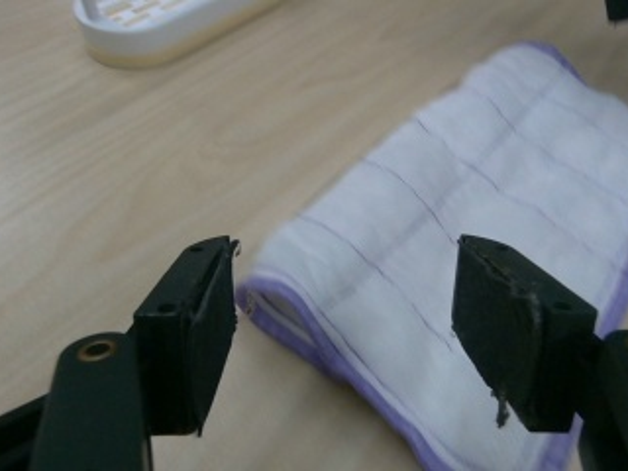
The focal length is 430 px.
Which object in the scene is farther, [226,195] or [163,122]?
[163,122]

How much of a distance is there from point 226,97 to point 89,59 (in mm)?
94

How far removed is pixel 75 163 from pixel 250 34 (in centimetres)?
15.6

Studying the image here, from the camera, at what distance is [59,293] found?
0.173m

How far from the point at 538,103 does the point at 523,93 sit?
0.037 ft

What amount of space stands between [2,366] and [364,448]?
135mm

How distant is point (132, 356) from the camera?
6.5 centimetres

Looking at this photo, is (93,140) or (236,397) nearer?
(236,397)

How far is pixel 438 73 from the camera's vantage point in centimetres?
29.1

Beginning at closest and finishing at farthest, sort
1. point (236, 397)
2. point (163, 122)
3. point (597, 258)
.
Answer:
1. point (236, 397)
2. point (597, 258)
3. point (163, 122)

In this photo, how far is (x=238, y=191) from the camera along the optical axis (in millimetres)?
214

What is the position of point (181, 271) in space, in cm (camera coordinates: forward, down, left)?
(8.3, 0.7, 2.6)

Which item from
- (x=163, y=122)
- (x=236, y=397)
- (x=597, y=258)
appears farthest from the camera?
(x=163, y=122)

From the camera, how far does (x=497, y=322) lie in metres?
0.083

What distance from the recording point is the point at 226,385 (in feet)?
0.517

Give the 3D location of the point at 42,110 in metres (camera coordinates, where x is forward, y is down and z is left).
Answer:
(0.237, -0.070, 0.153)

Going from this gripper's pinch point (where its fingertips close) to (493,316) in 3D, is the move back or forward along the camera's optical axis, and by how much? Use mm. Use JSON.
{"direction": "back", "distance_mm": 29}

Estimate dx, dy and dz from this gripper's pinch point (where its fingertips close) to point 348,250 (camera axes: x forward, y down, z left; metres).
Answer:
(0.066, -0.001, -0.005)

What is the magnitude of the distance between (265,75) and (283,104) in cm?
3.2

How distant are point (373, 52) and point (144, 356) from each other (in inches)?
11.17

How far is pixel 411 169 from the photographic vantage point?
0.705ft

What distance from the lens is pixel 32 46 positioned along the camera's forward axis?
27.2 centimetres

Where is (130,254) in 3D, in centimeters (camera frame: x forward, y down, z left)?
(18.7, 0.8, 8.1)

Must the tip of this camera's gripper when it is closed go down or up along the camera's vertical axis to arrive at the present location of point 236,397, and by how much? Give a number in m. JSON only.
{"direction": "down", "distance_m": 0.052}

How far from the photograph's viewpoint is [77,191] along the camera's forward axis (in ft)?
0.673

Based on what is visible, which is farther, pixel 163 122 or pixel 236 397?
pixel 163 122

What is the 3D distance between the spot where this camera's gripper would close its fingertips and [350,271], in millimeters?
62
